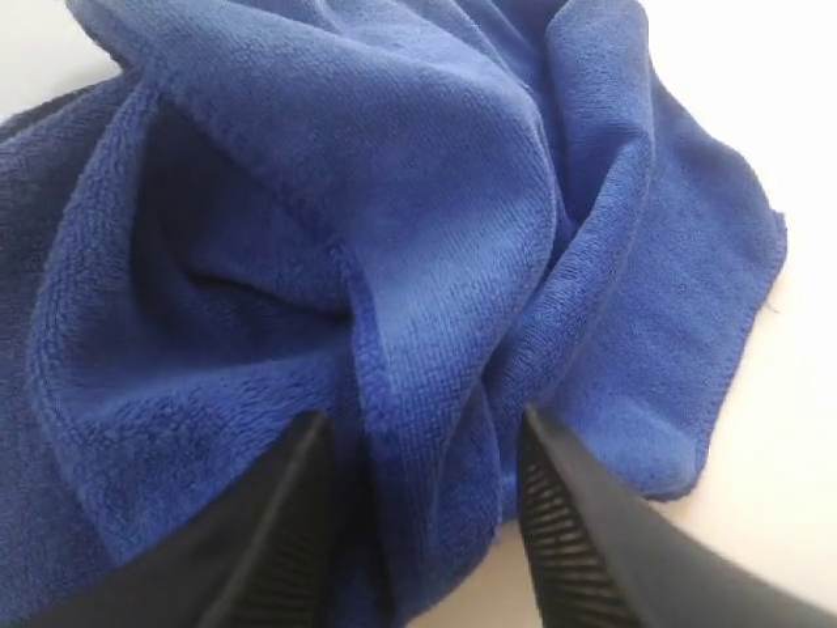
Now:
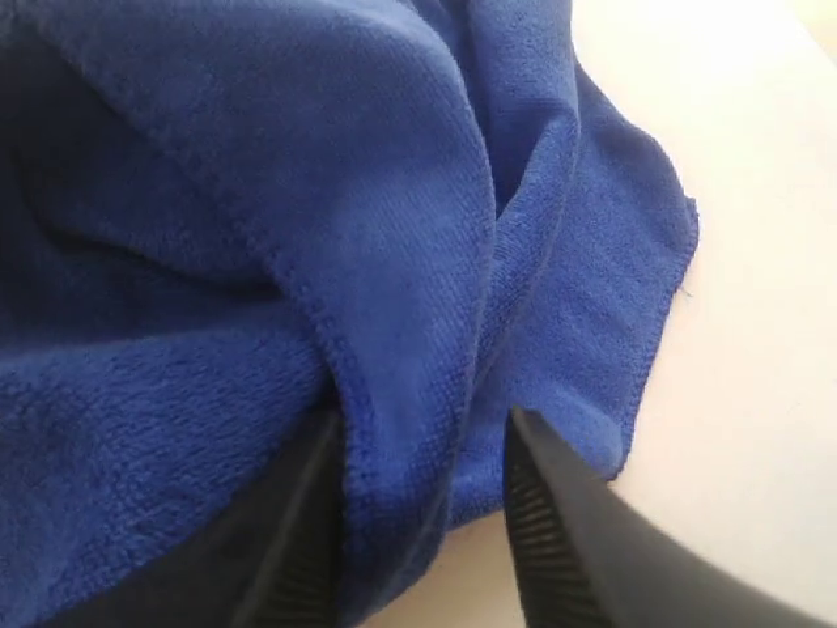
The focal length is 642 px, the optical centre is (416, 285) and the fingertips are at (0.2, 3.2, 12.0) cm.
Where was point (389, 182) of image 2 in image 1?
[462, 218]
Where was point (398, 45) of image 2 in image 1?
[473, 96]
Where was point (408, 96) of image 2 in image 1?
[482, 142]
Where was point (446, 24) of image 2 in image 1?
[526, 52]
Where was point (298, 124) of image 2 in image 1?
[387, 171]
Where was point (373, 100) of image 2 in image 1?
[451, 147]
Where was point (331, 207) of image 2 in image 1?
[411, 239]
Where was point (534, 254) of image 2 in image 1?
[604, 273]
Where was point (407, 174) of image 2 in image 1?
[478, 210]
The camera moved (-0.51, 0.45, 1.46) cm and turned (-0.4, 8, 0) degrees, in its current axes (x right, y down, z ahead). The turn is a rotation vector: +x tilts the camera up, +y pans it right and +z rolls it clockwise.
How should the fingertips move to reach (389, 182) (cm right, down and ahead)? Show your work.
In image 1: (462, 218)
Lens distortion: small
Without the rotation = (462, 218) rotated by (0.4, -8, 0) degrees = (372, 213)
Shift in y = 213 - 182 = 31 px
Pixels from centre = 213 - 285 = -72 px
Depth = (focal length * move down - pixels from centre * move ahead) / shift = (642 * 0.45 - (-72) * 1.46) / 31 = (288.9 - (-105.12)) / 31 = 394.02 / 31 = 12.7 cm
Right of the camera = (x - centre x) * depth / focal length = (389 - 416) * 12.7 / 642 = -0.5 cm
Down from the camera = (y - centre y) * depth / focal length = (182 - 285) * 12.7 / 642 = -2.0 cm
From the fingertips = (right, down, depth) - fingertips = (-0.5, -2.0, 12.7) - (0.2, 3.2, 12.0) = (-0.7, -5.2, 0.7) cm
If I closed now, would that point be between the fingertips? no
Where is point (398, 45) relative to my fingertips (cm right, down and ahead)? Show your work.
In image 1: (473, 96)
Lens distortion: small
Without the rotation = (473, 96) rotated by (0.4, -8, 0) degrees = (383, 92)
Shift in y = 92 - 45 = 47 px
Pixels from centre = 92 - 285 = -193 px
Depth = (focal length * move down - pixels from centre * move ahead) / shift = (642 * 0.45 - (-193) * 1.46) / 47 = (288.9 - (-281.78)) / 47 = 570.68 / 47 = 12.1 cm
Right of the camera = (x - centre x) * depth / focal length = (398 - 416) * 12.1 / 642 = -0.3 cm
Down from the camera = (y - centre y) * depth / focal length = (45 - 285) * 12.1 / 642 = -4.5 cm
From the fingertips = (right, down, depth) - fingertips = (-0.3, -4.5, 12.1) - (0.2, 3.2, 12.0) = (-0.5, -7.7, 0.1) cm
If I closed now, would that point be between the fingertips? no
